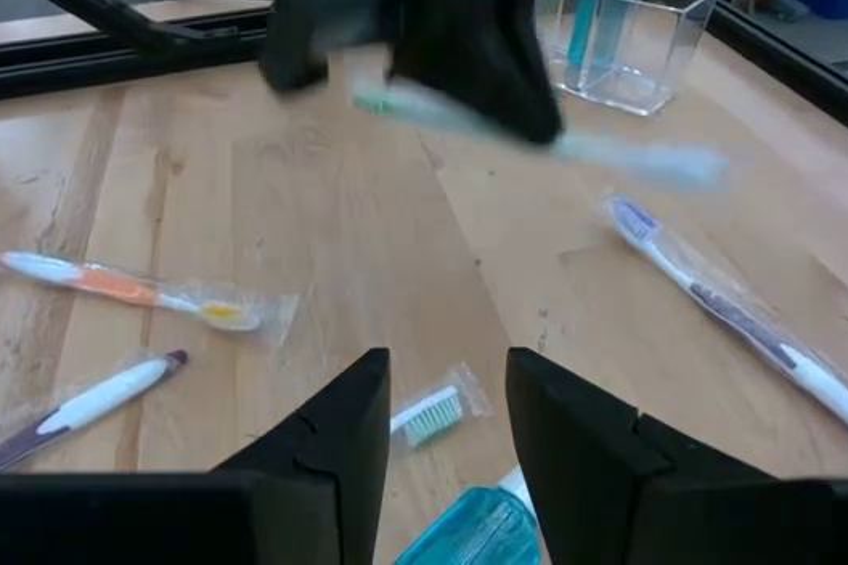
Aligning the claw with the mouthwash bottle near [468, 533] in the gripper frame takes 1.5 cm to the right and 10.0 cm down.
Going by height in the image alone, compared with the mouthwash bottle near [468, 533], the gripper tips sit higher.
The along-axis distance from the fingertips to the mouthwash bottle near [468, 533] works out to 5.1 cm.
